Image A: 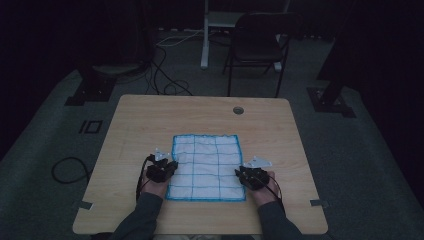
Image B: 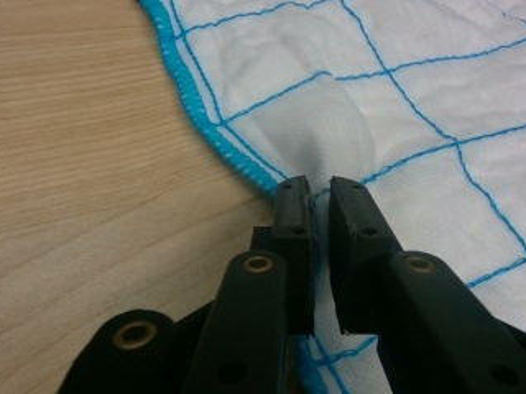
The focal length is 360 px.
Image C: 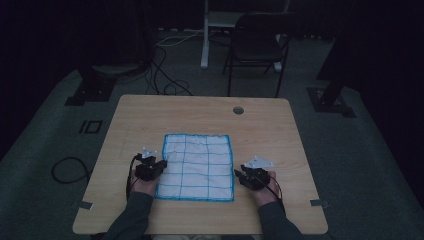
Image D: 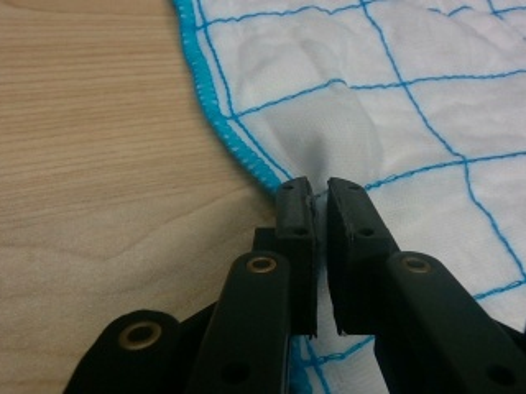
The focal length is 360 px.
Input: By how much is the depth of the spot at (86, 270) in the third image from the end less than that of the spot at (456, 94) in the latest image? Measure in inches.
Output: 2.2
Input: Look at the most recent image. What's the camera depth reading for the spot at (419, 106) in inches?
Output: 5.9
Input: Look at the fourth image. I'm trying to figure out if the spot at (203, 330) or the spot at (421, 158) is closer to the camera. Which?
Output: spot at (203, 330)
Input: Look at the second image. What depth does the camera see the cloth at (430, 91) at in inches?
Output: 5.9
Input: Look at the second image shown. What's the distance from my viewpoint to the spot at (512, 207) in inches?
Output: 4.9
